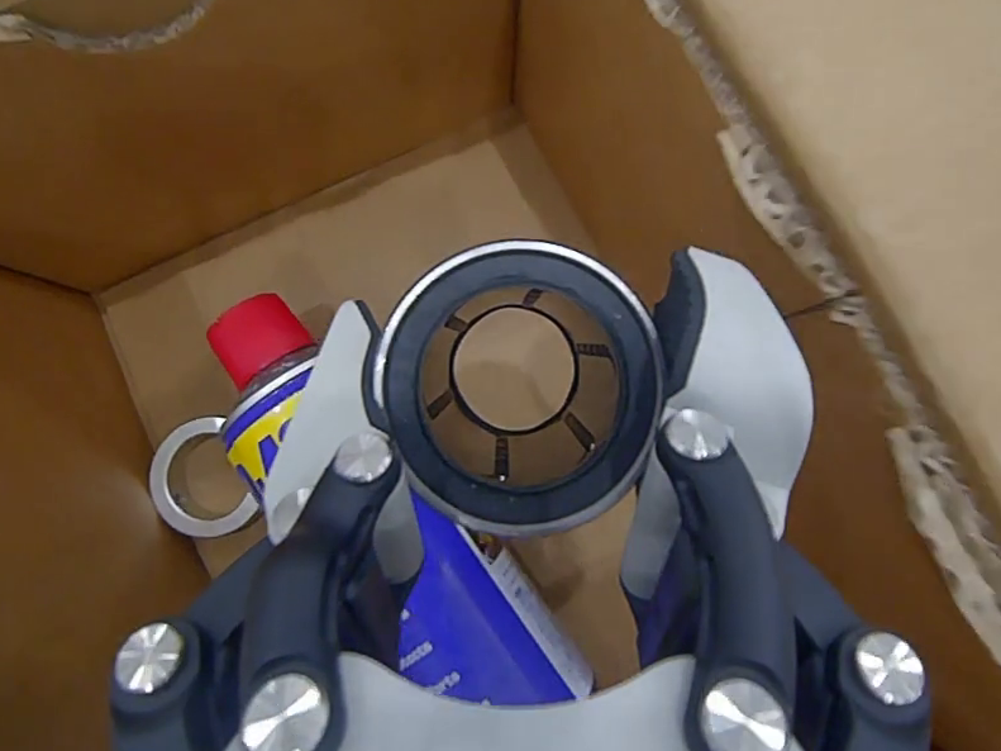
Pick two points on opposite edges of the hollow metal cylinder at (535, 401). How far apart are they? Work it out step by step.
Real size ≈ 5.0 cm
Endpoints: (416, 283), (626, 492)
Size in the image = sqrt((626 - 416)^2 + (492 - 283)^2) = 296 px
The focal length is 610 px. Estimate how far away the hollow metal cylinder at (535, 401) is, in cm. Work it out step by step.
Distance from the camera = focal length * real size / size in the image = 610 * 5.0 / 296 = 10.3 cm
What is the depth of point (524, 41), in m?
0.24
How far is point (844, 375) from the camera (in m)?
0.14
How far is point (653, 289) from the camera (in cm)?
24.2
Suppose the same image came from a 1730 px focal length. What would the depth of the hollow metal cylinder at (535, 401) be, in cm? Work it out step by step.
Distance from the camera = focal length * real size / size in the image = 1730 * 5.0 / 296 = 29.2 cm
